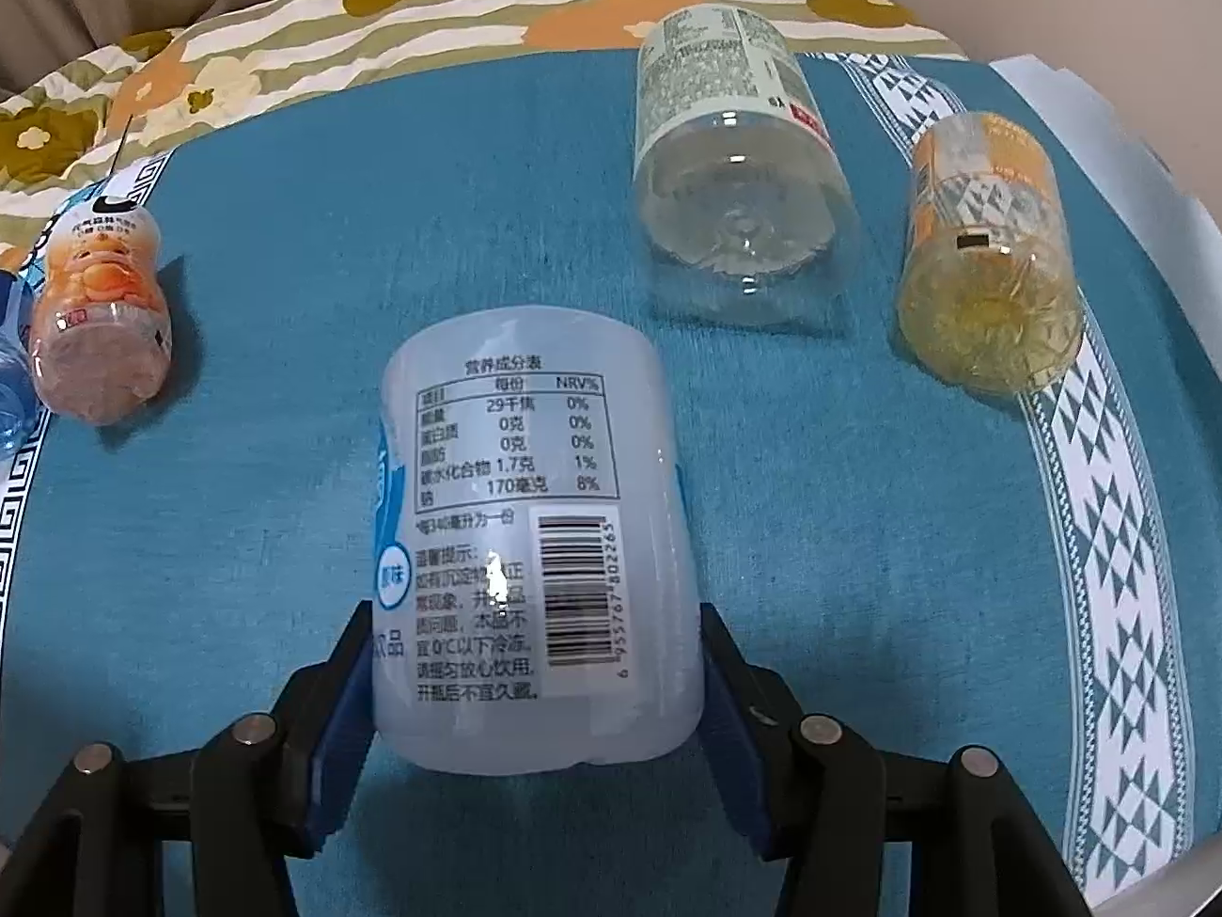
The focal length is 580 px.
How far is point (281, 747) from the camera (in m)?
0.071
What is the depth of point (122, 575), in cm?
16.2
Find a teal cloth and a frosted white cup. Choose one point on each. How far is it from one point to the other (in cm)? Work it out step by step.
Teal cloth: at (871, 530), depth ≈ 13.4 cm
Frosted white cup: at (532, 547), depth ≈ 8.2 cm
Difference in the image plane ≈ 9.1 cm
Depth difference = 13.4 − 8.2 = 5.2 cm
Straight-line distance = √(difference in the image plane² + depth difference²) = √(9.1² + 5.2²) = 10.5 cm
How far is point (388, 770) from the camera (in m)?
0.128
